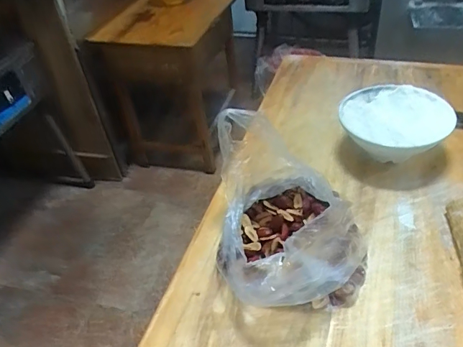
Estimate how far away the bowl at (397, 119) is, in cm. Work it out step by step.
Opposite edges: (339, 120), (457, 120)
True span ≈ 21.5 cm
Span in the image = 457 − 339 = 118 px
Focal length ≈ 420 px
Depth = focal length × true span ÷ span in the image = 420 × 21.5 ÷ 118 = 76.5 cm
